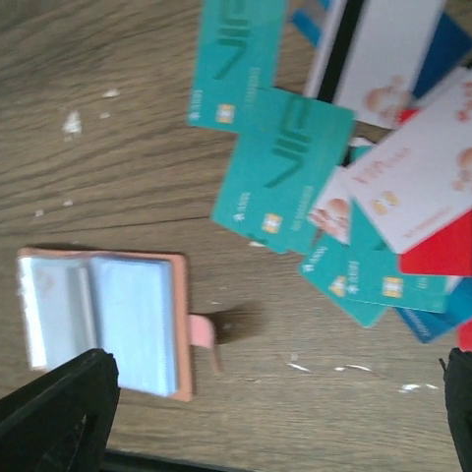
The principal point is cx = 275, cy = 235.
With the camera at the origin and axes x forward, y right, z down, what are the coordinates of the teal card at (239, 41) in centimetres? (22.7, -2.1, -11.6)
